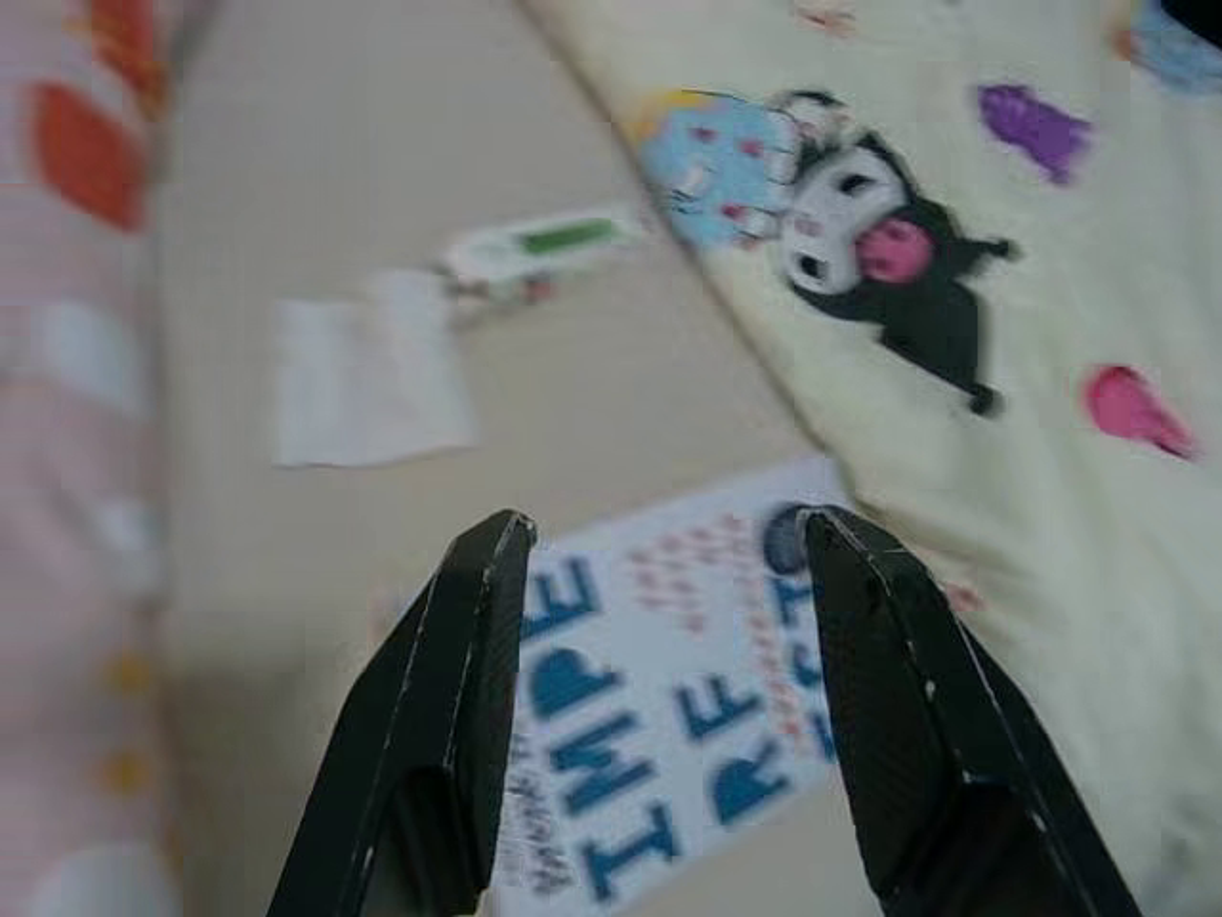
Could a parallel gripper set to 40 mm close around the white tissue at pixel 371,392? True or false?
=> False
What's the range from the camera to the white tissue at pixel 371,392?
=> 374 mm
